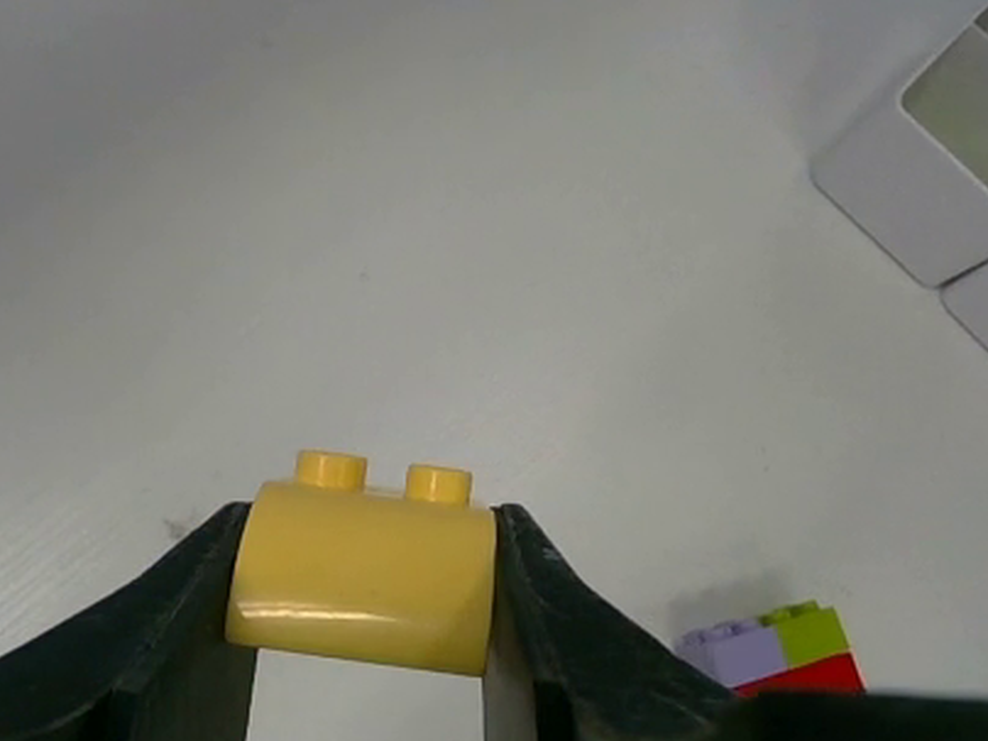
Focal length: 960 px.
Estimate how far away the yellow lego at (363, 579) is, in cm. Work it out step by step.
Real size ~ 2.3 cm
Edges: (353, 660), (376, 490)
Size in pixels = sqrt((376 - 353)**2 + (660 - 490)**2) = 172 px
Depth = focal length * real size / size in pixels = 960 * 2.3 / 172 = 12.8 cm
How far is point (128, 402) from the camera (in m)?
0.401
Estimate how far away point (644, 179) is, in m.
0.490
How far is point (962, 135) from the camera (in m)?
0.483
